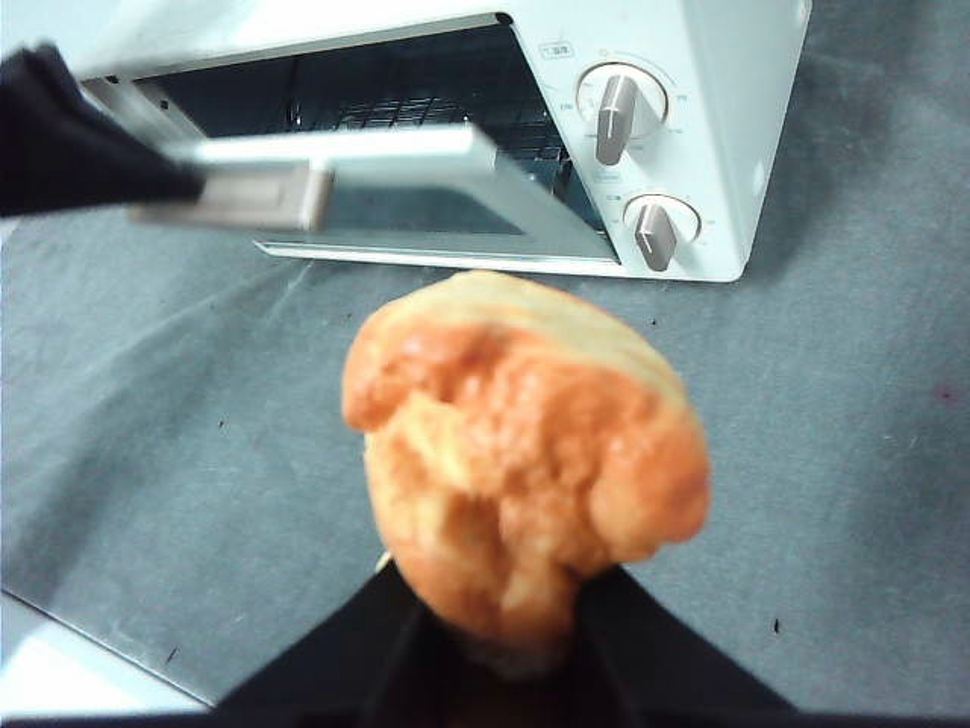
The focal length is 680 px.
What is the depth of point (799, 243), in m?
0.378
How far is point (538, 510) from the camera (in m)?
0.080
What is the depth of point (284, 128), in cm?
50.6
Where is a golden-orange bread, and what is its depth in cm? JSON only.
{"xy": [523, 457], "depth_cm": 7.9}
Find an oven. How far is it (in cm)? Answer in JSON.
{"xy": [728, 91], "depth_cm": 27.7}
